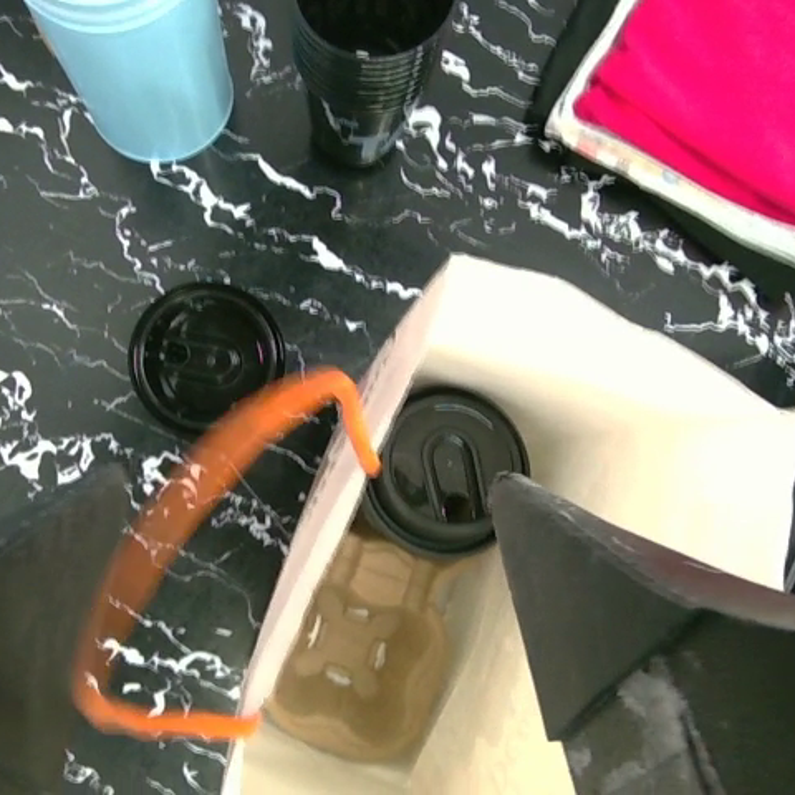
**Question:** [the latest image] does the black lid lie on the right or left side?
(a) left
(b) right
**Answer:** (a) left

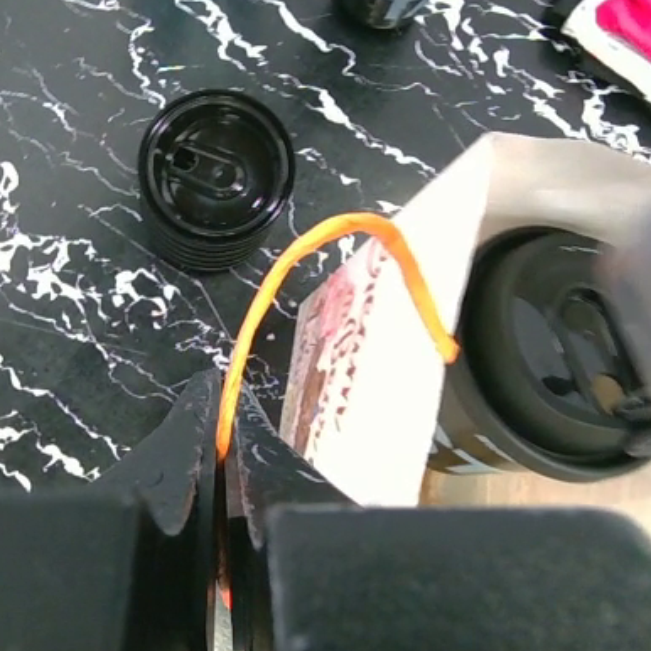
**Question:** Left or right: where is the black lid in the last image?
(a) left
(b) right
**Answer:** (a) left

